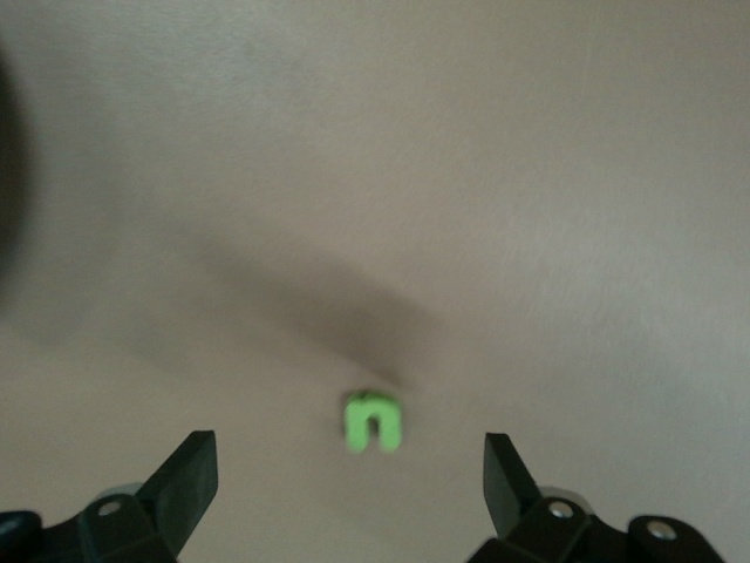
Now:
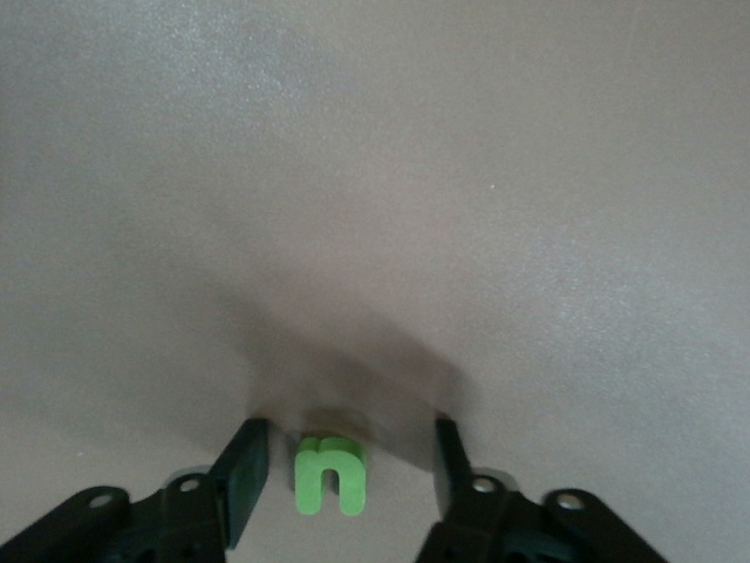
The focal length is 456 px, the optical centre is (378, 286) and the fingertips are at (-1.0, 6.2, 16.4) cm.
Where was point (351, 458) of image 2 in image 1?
[388, 407]
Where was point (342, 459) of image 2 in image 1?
[381, 408]
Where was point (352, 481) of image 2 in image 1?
[389, 425]
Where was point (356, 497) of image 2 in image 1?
[393, 437]
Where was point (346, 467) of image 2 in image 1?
[384, 414]
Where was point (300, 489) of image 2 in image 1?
[351, 433]
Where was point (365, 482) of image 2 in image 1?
[399, 425]
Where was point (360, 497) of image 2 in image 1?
[395, 437]
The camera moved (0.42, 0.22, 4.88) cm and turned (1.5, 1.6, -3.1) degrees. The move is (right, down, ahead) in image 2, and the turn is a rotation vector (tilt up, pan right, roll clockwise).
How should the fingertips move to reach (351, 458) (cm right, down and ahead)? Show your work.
Same point in image 1: (388, 407)
Lens distortion: small
Corrected for the turn = (388, 407) rotated by (-1.5, -1.6, 3.1) degrees = (368, 420)
Disparity in y = 420 − 458 = -38 px
Pixels from centre = 420 − 286 = 134 px
Depth = (focal length × move down − pixels from centre × move ahead) / disparity = (456 × 0.22 − 134 × 4.88) / (-38) = (100.32 − 653.92) / (-38) = -553.6 / (-38) = 14.6 cm
Right of the camera = (x − centre x) × depth / focal length = (351 − 378) × 14.6 / 456 = -0.9 cm
Down from the camera = (y − centre y) × depth / focal length = (458 − 286) × 14.6 / 456 = 5.5 cm
From the fingertips = (right, down, depth) − fingertips = (-0.9, 5.5, 14.6) − (-1.0, 6.2, 16.4) = (0.1, -0.7, -1.8) cm
If I closed now, would that point be between the fingertips? yes
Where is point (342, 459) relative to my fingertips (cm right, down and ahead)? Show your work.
Same point in image 1: (381, 408)
Lens distortion: small
Corrected for the turn = (381, 408) rotated by (-1.5, -1.6, 3.1) degrees = (361, 421)
Disparity in y = 421 − 459 = -38 px
Pixels from centre = 421 − 286 = 135 px
Depth = (focal length × move down − pixels from centre × move ahead) / disparity = (456 × 0.22 − 135 × 4.88) / (-38) = (100.32 − 658.8) / (-38) = -558.48 / (-38) = 14.7 cm
Right of the camera = (x − centre x) × depth / focal length = (342 − 378) × 14.7 / 456 = -1.2 cm
Down from the camera = (y − centre y) × depth / focal length = (459 − 286) × 14.7 / 456 = 5.6 cm
From the fingertips = (right, down, depth) − fingertips = (-1.2, 5.6, 14.7) − (-1.0, 6.2, 16.4) = (-0.2, -0.6, -1.7) cm
If I closed now, would that point be between the fingertips? yes
